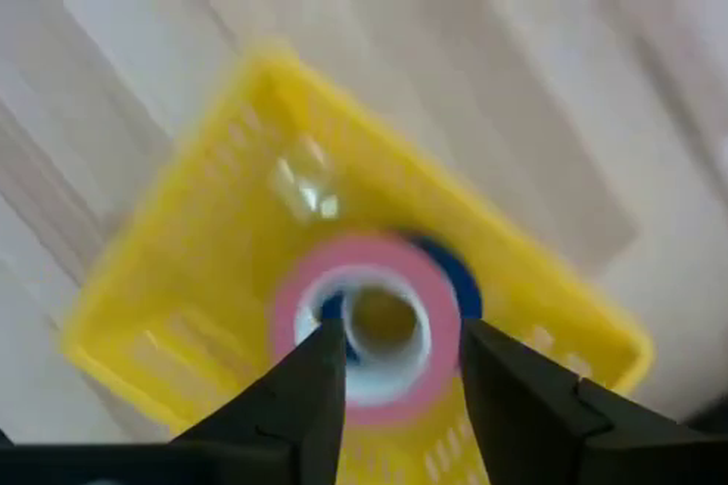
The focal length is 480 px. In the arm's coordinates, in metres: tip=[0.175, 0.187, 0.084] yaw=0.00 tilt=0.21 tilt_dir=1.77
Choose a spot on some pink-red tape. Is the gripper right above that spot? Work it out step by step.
Pink-red tape: pixel (367, 320)
Where the gripper would land: (404, 290)
Gap right in the image ≈ -0.014 m
Gap up in the image ≈ -0.018 m
Image right, in the arm's axes = (cos(yaw), sin(yaw)) = (cos(0.00), sin(0.00)) = (1.000, 0.000)
Image up, in the arm's axes = (-sin(yaw), cos(yaw)) = (0.000, 1.000)
Move = gap right * image right + gap up * image up = -0.014 * (1.000, 0.000) + (-0.018) * (0.000, 1.000) = (-0.014, -0.018) m
Goal = tip + move = (0.175, 0.187) + (-0.014, -0.018) = (0.161, 0.169) m
Distance to move = sqrt((-0.014)^2 + (-0.018)^2) = 0.023 m
Lined up (within 0.02 m)? 0.023 >= 0.02, so no
